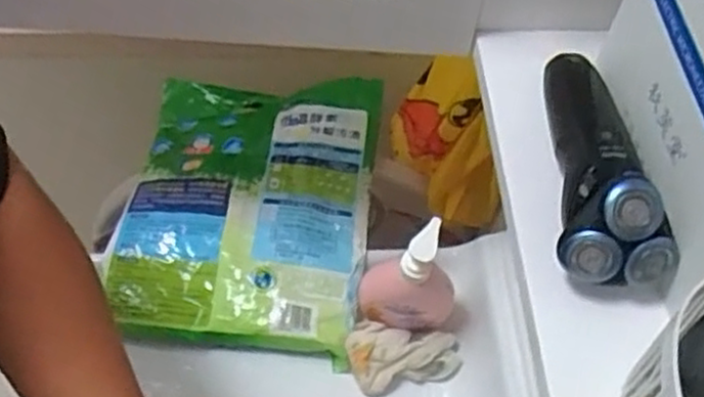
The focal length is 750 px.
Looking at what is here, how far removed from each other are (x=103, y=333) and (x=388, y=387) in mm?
329

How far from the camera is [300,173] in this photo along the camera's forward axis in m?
0.774

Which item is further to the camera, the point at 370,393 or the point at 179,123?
the point at 179,123

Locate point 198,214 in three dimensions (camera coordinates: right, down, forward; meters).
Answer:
(-0.155, 0.016, 0.749)

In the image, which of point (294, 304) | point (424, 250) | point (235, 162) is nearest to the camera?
point (424, 250)

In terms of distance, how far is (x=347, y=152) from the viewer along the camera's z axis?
794 mm

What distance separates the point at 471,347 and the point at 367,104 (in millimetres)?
285

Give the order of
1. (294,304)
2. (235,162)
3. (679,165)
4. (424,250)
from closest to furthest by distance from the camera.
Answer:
(679,165) → (424,250) → (294,304) → (235,162)

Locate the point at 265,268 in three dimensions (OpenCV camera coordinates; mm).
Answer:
(-84, 68, 724)

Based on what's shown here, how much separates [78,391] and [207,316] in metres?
0.250

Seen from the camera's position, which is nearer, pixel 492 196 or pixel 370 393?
pixel 370 393

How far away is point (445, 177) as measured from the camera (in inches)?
32.40

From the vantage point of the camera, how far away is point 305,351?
0.726 m

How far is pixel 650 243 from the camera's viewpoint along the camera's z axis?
0.361 meters

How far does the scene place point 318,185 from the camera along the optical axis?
773mm

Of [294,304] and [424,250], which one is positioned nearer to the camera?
[424,250]

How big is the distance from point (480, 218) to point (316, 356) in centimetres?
24.1

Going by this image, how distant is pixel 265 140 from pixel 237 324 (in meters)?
0.208

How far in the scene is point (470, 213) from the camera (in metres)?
0.828

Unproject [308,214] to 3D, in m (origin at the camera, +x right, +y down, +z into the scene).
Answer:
(-0.044, 0.016, 0.753)

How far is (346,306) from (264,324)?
8.1 cm

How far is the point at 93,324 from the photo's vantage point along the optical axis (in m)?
0.470

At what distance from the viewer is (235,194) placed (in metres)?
0.755
